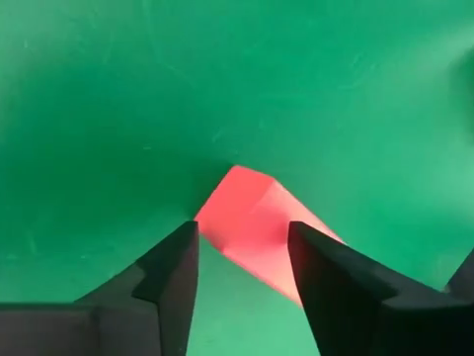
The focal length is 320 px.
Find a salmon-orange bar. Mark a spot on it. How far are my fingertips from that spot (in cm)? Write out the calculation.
Where the fingertips would meet: pixel (243, 237), depth ≈ 11.0 cm
Salmon-orange bar: pixel (249, 211), depth ≈ 10.6 cm
Forward = object depth − fingertip depth = 10.6 − 11.0 = -0.4 cm
Right of the fingertips ≈ 0.2 cm
Down from the fingertips ≈ -0.9 cm
Straight-line distance = √(forward² + right² + down²) = √((-0.4)² + 0.2² + (-0.9)²) = 1.0 cm
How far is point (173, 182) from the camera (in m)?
0.13
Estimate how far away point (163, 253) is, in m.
0.08
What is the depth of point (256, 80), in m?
0.14
